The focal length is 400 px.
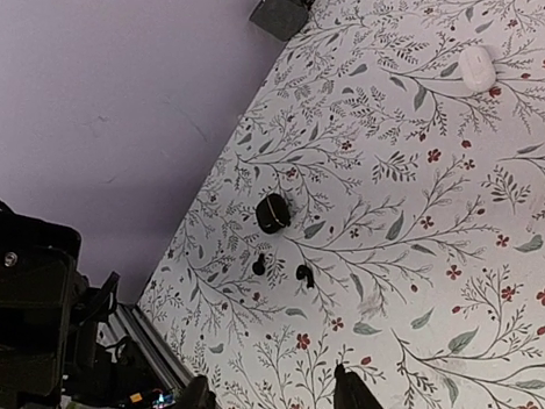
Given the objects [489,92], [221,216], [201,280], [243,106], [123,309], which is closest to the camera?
[489,92]

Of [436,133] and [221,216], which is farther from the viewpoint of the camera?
[221,216]

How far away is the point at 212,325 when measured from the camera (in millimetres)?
523

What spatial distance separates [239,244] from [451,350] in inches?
12.99

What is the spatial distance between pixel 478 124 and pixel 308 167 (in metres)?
0.233

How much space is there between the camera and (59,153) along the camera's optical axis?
596mm

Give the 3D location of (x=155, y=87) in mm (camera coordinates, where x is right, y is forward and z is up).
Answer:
(-211, 670, 209)

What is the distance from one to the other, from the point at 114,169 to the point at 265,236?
31.7 cm

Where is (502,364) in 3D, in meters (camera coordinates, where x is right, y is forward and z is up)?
(0.190, 0.274, -0.134)

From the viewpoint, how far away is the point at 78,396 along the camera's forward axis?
17.37 inches

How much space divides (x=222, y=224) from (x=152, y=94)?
27.3cm

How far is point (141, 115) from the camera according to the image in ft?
2.189

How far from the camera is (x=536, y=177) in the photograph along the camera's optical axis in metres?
0.319

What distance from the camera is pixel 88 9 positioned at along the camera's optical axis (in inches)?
21.91

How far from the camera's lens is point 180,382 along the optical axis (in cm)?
50.7

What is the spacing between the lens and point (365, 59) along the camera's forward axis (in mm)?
555

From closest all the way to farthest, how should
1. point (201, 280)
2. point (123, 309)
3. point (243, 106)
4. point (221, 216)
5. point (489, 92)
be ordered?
point (489, 92) → point (201, 280) → point (221, 216) → point (123, 309) → point (243, 106)

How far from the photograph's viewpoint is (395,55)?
20.32 inches

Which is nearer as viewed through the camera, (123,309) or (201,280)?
(201,280)

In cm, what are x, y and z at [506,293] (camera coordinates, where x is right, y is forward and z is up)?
(20.3, 29.9, -7.9)

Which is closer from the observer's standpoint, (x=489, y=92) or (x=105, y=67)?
(x=489, y=92)

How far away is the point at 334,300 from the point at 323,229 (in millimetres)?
92

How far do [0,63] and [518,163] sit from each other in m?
0.711
